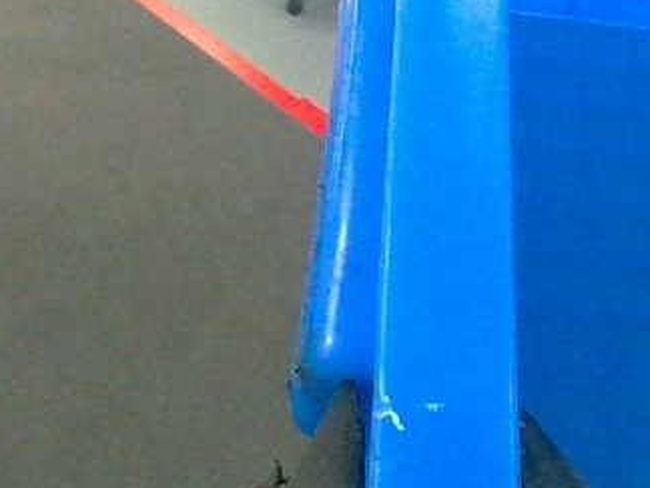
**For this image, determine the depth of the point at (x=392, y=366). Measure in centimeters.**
8.3

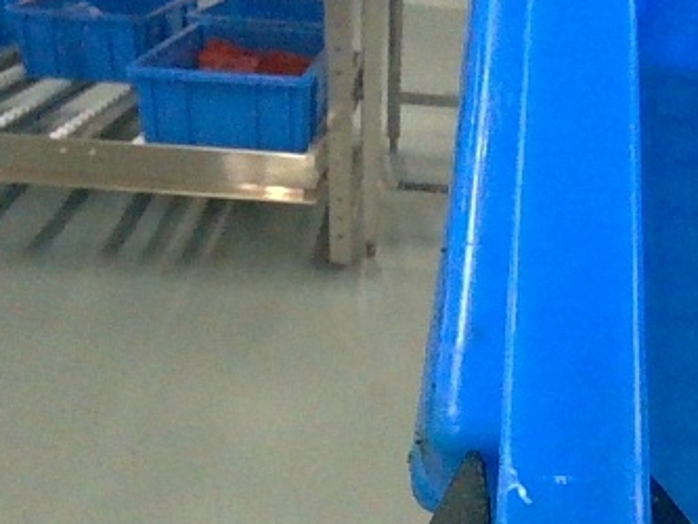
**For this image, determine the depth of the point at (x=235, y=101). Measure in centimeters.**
164.4

